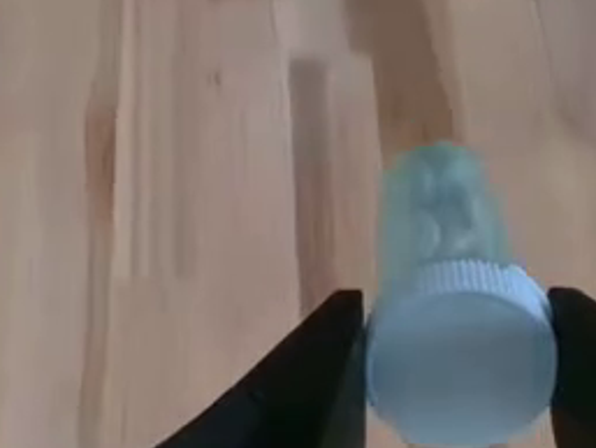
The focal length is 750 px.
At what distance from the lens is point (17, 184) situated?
38.0 cm

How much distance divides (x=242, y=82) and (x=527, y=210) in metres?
0.16

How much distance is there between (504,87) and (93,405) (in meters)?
0.25

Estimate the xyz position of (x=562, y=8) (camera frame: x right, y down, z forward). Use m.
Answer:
(0.144, -0.118, 0.389)

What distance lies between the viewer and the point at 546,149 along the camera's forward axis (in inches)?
14.34

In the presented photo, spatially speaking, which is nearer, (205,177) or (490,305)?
(490,305)

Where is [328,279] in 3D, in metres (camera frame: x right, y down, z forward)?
(0.015, 0.026, 0.352)

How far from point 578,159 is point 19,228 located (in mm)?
273

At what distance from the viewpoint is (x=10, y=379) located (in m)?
0.35

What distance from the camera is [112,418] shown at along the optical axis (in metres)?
0.34

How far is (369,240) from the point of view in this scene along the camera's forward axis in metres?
0.36

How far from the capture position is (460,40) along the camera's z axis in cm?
38.8

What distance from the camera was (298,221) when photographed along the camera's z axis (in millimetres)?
363

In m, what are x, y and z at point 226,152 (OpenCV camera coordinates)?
(-0.034, -0.036, 0.377)

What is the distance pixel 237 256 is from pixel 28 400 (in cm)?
10.9

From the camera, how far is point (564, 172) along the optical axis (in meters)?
0.36

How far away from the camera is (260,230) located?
36.3 centimetres

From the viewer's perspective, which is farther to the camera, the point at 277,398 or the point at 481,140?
the point at 481,140

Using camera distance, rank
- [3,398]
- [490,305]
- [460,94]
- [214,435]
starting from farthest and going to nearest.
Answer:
[460,94] → [3,398] → [490,305] → [214,435]

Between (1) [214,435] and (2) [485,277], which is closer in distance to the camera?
(1) [214,435]

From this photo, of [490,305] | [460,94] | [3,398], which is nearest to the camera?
[490,305]

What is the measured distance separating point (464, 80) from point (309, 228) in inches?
4.44
